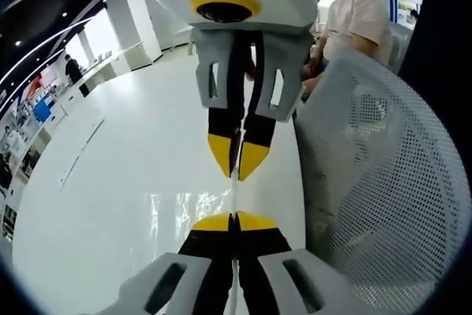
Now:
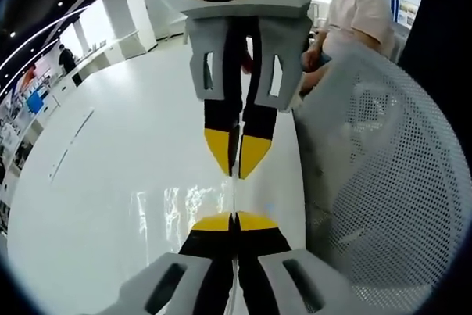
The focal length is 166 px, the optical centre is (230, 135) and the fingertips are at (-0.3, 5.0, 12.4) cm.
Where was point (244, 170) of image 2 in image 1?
[243, 173]
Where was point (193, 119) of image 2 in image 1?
[197, 126]
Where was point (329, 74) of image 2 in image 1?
[326, 81]
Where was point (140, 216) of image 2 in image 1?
[151, 217]
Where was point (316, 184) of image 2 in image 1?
[315, 184]
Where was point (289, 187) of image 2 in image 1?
[289, 189]
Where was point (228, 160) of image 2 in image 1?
[229, 164]
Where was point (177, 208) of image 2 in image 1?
[187, 211]
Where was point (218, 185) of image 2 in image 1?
[223, 190]
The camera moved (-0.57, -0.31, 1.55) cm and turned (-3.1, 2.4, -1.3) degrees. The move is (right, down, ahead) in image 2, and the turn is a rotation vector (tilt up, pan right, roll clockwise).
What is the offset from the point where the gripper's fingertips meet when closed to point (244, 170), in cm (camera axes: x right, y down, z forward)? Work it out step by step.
In image 1: (243, 173)
Lens distortion: small
With the camera's turn undone = (243, 173) rotated by (3.1, -2.4, 1.3) degrees = (235, 164)
Disparity in x = 235 - 244 = -9 px, too small to triangulate
Depth ≈ 13.1 cm
Right of the camera = (x - centre x) × depth / focal length = (244 - 230) × 13.1 / 166 = 1.1 cm
Down from the camera = (y - centre y) × depth / focal length = (170 - 135) × 13.1 / 166 = 2.8 cm
From the fingertips = (right, down, depth) - fingertips = (1.1, 2.8, 13.1) - (-0.3, 5.0, 12.4) = (1.4, -2.2, 0.7) cm
Is that point where the fingertips would close? no
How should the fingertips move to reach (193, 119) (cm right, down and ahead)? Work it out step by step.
In image 1: (197, 126)
Lens distortion: small
With the camera's turn undone = (197, 126) rotated by (3.1, -2.4, 1.3) degrees = (190, 116)
Disparity in x = 190 - 193 = -3 px, too small to triangulate
Depth ≈ 29.4 cm
Right of the camera ≈ -6.8 cm
Down from the camera ≈ -3.0 cm
From the fingertips = (right, down, depth) - fingertips = (-6.8, -3.0, 29.4) - (-0.3, 5.0, 12.4) = (-6.5, -8.0, 17.0) cm
Is that point where the fingertips would close? no
